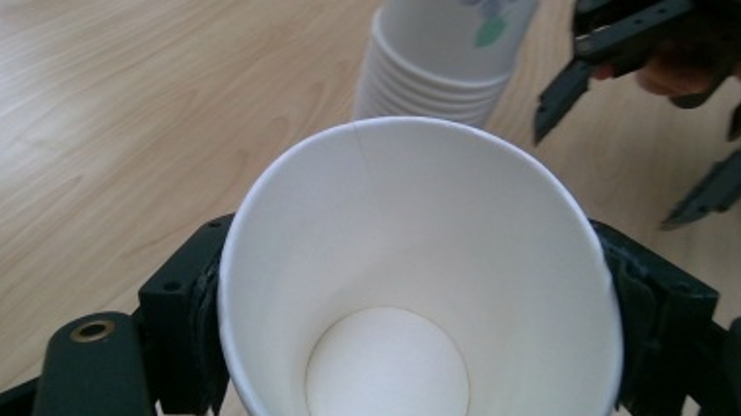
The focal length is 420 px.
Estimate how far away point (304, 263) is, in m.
0.100
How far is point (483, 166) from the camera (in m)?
0.092
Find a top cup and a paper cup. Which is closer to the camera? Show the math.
Top cup: pixel (456, 37), depth ~ 17.1 cm
Paper cup: pixel (423, 329), depth ~ 13.5 cm
Compare the depths: 13.5 < 17.1
Closer: paper cup
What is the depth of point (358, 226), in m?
0.108
